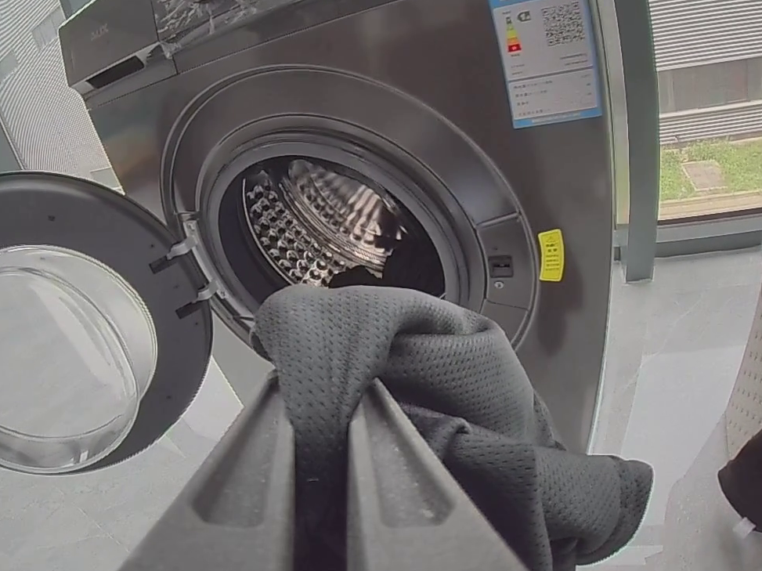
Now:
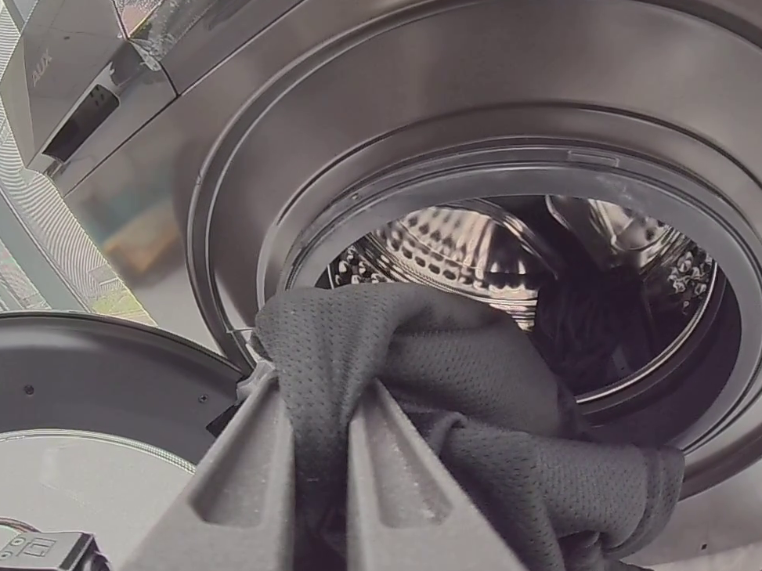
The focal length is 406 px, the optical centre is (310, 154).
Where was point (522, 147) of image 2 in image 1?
[325, 138]
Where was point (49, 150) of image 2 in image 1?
[91, 80]
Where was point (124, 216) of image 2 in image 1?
[125, 125]
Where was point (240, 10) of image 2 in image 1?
[215, 45]
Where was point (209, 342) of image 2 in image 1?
[159, 214]
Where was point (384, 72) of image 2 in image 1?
[272, 90]
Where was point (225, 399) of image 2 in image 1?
[162, 249]
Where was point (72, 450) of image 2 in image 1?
[64, 262]
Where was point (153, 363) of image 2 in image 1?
[126, 216]
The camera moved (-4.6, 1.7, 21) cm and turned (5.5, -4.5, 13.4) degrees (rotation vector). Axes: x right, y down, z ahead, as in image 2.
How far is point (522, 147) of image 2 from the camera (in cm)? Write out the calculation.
Match in image 1: (325, 138)
Lens distortion: too large to triangulate
Depth ≈ 15.8 cm
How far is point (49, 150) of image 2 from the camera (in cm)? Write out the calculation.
Match in image 1: (91, 80)
Lens distortion: too large to triangulate
Depth ≈ 28.8 cm
